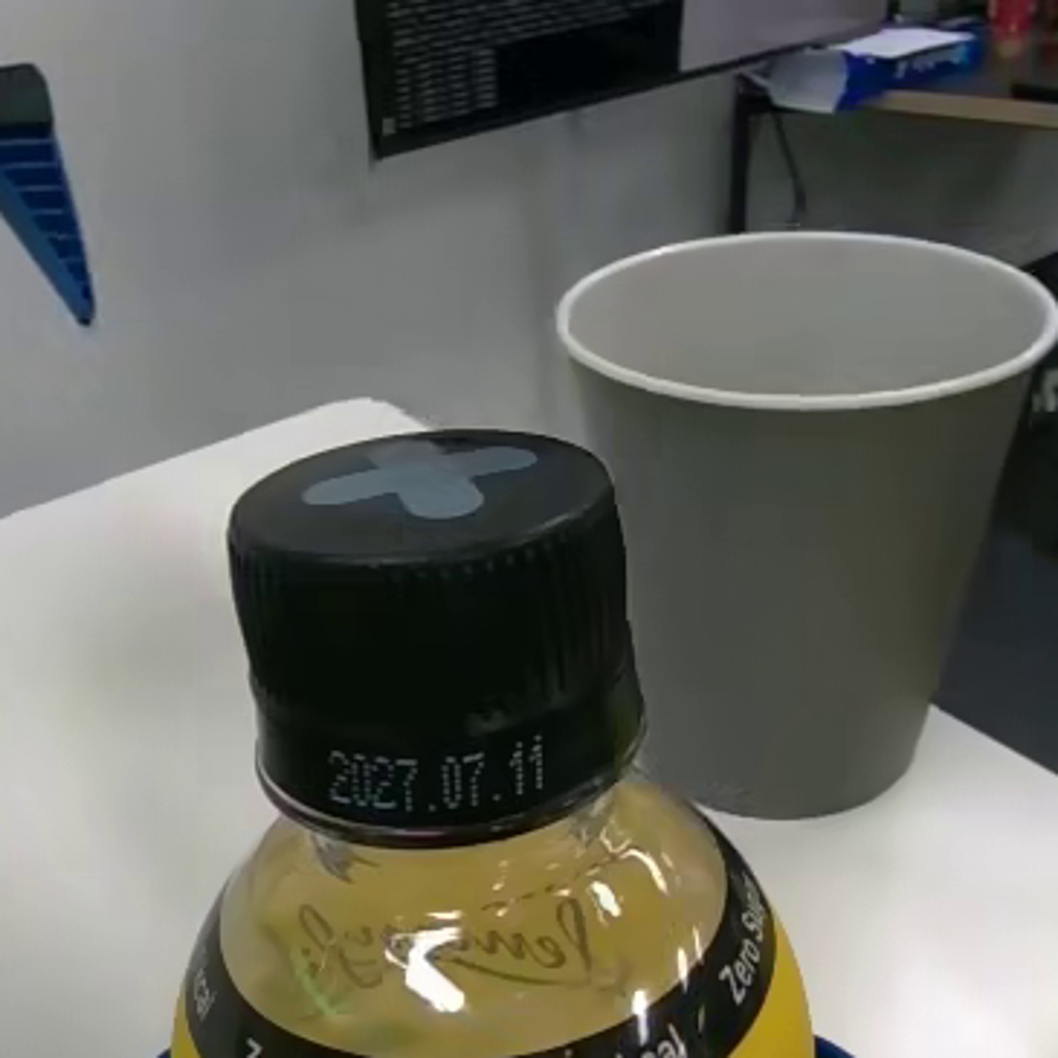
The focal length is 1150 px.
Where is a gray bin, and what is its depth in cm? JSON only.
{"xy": [804, 479], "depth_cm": 43.0}
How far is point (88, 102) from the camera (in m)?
1.55
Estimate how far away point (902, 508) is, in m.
0.44
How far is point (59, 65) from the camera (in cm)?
150.5
